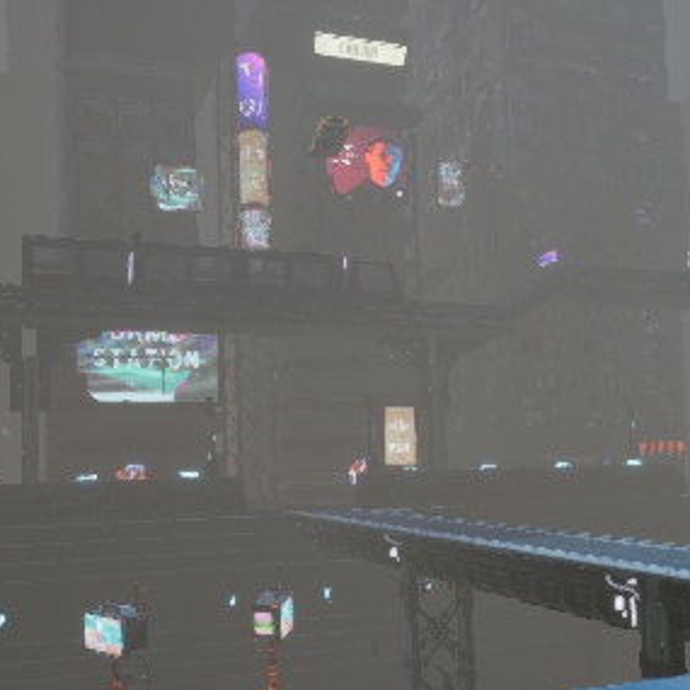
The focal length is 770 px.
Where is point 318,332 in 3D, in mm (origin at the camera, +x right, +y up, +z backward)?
(-1954, 575, -50371)

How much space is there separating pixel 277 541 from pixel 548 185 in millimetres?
40364

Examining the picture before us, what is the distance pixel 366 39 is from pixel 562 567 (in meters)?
49.9

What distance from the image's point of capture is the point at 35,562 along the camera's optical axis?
124ft

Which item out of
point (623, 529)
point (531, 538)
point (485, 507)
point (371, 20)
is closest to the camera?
point (531, 538)

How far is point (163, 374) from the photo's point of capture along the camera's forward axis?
172 feet

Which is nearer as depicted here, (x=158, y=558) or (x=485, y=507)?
(x=158, y=558)

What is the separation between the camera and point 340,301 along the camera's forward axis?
1871 inches

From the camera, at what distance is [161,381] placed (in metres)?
52.2

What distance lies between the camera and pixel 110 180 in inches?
2153

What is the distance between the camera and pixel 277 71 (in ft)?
210

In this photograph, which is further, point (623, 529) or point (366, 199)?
point (366, 199)

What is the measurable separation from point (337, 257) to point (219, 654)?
2421 centimetres

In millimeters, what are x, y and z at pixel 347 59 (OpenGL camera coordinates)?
(-213, 21279, -61638)

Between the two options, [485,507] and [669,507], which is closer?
[485,507]

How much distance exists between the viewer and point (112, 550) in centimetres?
3943

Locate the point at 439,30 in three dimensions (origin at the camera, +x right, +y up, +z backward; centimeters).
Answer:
(823, 2871, -7662)

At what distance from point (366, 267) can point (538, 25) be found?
27.1 m

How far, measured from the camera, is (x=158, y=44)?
57297 millimetres

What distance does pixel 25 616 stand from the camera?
3738 cm

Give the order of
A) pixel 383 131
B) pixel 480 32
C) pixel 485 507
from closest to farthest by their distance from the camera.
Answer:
1. pixel 485 507
2. pixel 383 131
3. pixel 480 32

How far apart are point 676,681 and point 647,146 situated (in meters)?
75.2

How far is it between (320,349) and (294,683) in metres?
24.3
